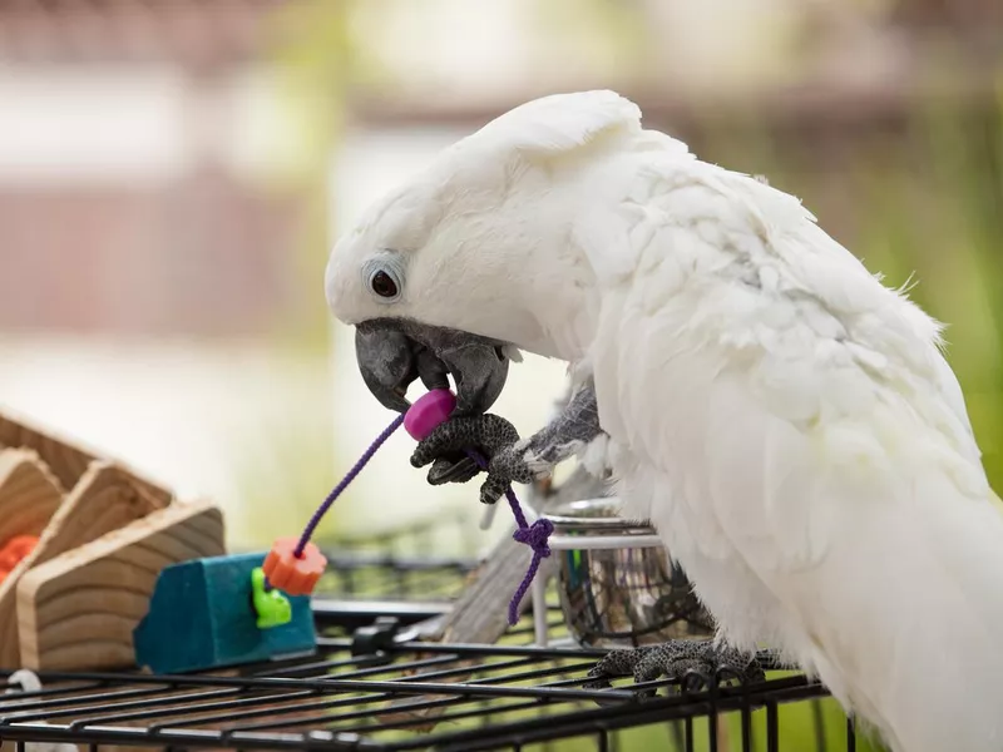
Question: What is the real-world size of the wooden block toy at pixel (108, 589) at its longest, in m? Return JSON.
Answer: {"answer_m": 0.099}

Question: What would a ruler say the teal wooden block at pixel (215, 619) is, lengthwise, in m? Return JSON.
Answer: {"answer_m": 0.072}

Question: What's the range from the camera to the teal wooden block at pixel (215, 619), in m? Return JSON.
Answer: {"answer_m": 0.758}

